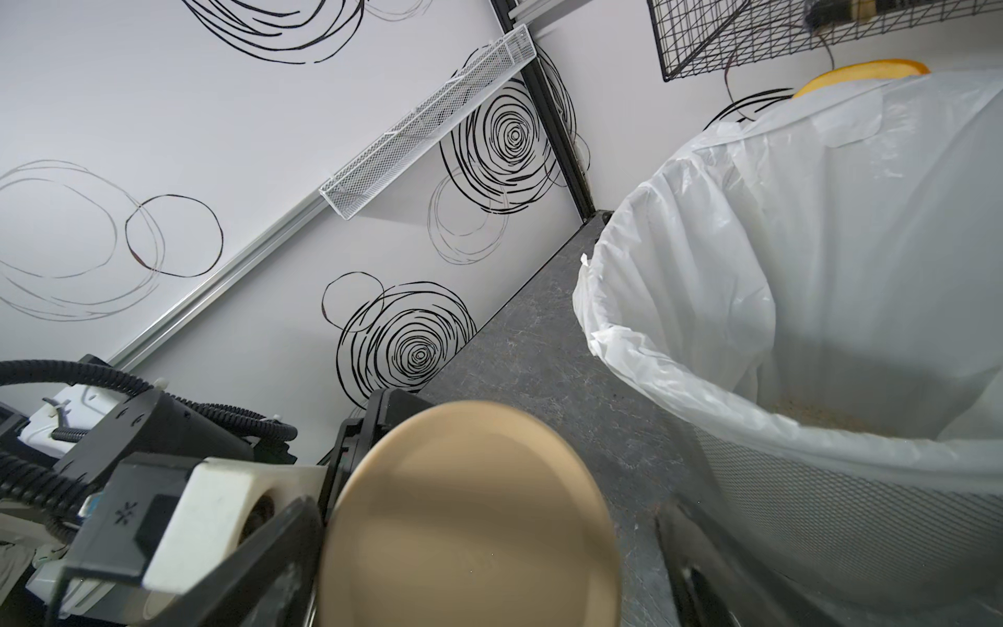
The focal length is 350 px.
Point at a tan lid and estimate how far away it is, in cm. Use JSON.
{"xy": [471, 530], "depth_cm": 9.3}
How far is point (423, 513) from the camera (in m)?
0.093
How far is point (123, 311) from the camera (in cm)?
53.9
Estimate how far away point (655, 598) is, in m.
0.343
